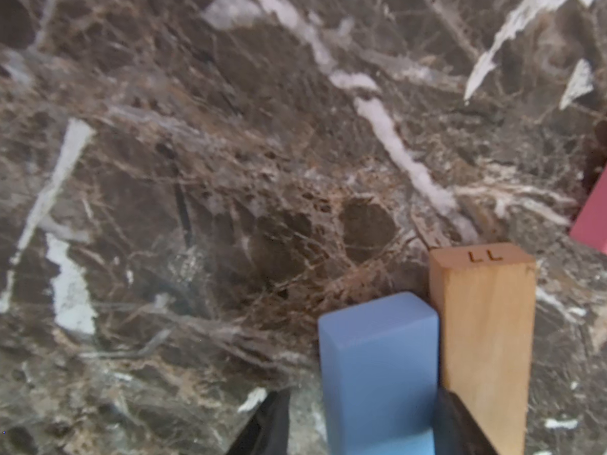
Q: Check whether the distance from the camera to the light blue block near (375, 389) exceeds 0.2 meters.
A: no
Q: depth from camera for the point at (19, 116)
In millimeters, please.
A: 94 millimeters or so.
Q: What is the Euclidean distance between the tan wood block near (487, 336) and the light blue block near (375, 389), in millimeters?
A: Estimated: 32 millimeters.
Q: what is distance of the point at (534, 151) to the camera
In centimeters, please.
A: Close to 8.4 centimeters.
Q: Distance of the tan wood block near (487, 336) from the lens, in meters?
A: Close to 0.084 meters.
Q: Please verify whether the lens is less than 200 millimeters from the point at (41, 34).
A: yes
